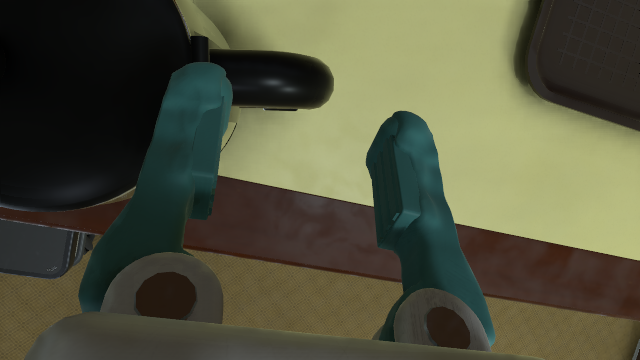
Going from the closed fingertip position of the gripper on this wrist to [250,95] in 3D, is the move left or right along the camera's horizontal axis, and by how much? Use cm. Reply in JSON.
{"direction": "left", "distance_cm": 2.5}

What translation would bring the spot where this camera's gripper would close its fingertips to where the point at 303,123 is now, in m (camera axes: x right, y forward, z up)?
(-0.010, 0.240, 0.033)

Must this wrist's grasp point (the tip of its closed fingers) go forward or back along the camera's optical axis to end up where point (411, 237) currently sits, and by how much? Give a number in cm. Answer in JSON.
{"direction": "back", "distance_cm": 2.5}

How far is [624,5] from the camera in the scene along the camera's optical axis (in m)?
0.40

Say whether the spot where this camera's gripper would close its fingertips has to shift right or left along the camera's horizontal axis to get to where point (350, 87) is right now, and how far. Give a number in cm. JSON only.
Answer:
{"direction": "right", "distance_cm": 3.3}

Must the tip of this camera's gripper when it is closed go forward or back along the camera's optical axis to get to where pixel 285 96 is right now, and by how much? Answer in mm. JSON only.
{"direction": "forward", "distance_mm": 54}

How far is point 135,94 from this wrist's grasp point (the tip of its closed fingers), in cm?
7.4

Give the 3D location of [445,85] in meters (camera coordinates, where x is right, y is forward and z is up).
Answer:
(0.120, 0.381, 0.091)

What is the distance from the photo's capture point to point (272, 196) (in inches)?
14.47

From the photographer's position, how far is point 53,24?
0.14m

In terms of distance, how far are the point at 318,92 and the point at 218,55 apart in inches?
1.86

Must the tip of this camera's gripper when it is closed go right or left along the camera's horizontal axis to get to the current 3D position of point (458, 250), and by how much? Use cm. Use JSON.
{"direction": "right", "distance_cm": 3.7}

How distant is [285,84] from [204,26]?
0.209 feet

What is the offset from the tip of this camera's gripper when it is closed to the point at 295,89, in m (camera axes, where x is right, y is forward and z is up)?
(-0.006, 0.054, 0.022)

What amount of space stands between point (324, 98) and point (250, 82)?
40 millimetres

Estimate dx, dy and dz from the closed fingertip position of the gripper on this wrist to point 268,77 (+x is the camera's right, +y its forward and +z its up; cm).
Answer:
(-1.7, 4.8, 2.6)

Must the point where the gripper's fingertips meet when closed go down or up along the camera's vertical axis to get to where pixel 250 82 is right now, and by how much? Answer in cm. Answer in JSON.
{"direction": "up", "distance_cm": 2.3}

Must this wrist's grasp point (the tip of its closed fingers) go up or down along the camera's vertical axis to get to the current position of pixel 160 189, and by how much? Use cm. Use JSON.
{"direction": "down", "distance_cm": 2.0}

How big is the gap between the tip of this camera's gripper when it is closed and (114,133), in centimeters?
8.1

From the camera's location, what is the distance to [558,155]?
16.43 inches
